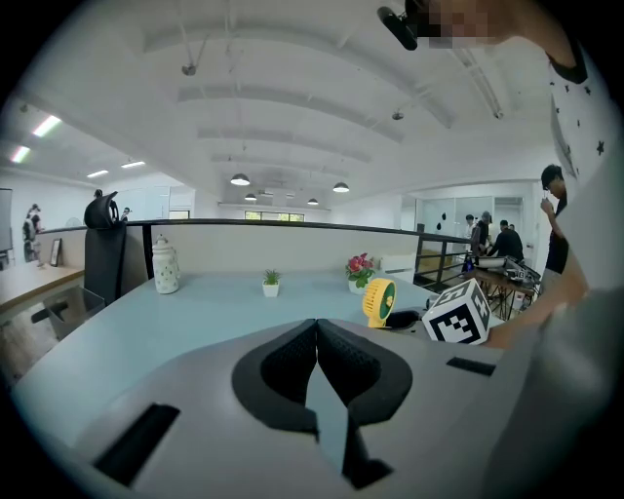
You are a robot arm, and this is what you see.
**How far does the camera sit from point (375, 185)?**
Maybe 4.70 m.

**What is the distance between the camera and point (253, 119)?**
Looks like 2.78 m.

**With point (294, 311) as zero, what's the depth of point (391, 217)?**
by 3.92 m

